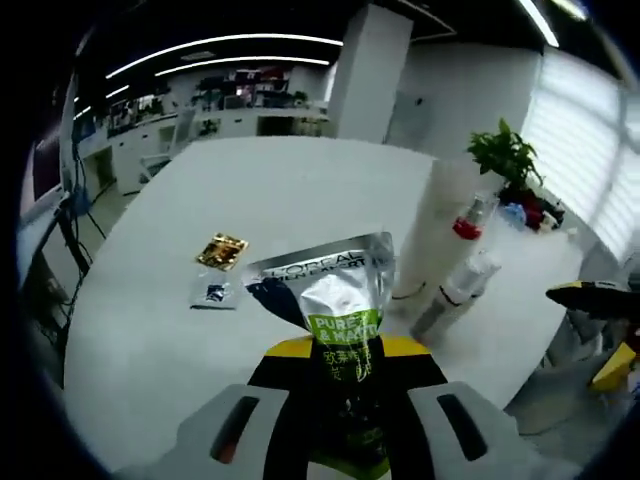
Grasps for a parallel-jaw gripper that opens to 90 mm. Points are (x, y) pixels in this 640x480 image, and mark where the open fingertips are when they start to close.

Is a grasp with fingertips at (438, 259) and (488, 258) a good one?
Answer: No

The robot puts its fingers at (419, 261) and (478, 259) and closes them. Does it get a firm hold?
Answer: No

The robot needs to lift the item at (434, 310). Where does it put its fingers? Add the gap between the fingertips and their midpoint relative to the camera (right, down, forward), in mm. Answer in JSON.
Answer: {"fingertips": [[452, 265], [482, 304]], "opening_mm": 51, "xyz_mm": [120, 36, 173]}

